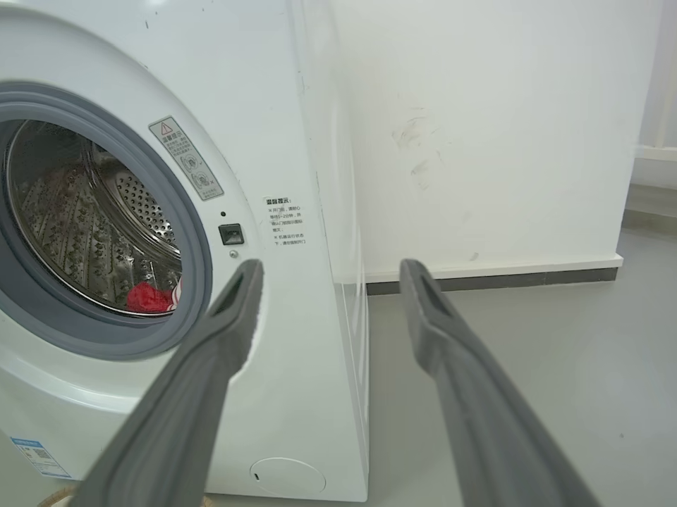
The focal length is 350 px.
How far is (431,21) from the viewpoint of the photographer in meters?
0.753

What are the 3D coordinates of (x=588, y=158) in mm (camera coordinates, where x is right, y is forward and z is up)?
(601, 835, 230)

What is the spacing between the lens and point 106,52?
0.277 metres

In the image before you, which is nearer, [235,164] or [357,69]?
[235,164]

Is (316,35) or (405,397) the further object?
(405,397)

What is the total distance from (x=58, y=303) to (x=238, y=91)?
447mm

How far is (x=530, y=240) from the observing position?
0.938 m

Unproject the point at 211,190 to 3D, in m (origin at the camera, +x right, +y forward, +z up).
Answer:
(-0.124, 0.334, 0.062)

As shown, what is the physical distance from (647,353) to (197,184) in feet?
3.067

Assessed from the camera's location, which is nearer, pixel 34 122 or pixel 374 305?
pixel 34 122

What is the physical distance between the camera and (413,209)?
947 millimetres

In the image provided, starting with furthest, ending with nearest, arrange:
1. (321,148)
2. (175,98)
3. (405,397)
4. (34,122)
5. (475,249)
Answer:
(475,249), (405,397), (34,122), (321,148), (175,98)

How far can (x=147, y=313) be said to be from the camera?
541mm

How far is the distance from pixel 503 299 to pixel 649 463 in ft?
1.551

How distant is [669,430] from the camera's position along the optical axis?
58.2cm

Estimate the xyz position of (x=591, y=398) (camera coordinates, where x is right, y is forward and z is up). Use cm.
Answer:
(48.4, 66.4, -27.8)

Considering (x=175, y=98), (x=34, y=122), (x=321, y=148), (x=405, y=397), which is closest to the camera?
(x=175, y=98)

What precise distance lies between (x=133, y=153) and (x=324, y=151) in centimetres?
18.5

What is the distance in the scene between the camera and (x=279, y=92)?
27.1 cm

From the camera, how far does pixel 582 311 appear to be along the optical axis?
2.885 feet

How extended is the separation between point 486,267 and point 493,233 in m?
0.104

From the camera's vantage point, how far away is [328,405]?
0.432 meters

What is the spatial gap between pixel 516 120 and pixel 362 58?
1.289 ft
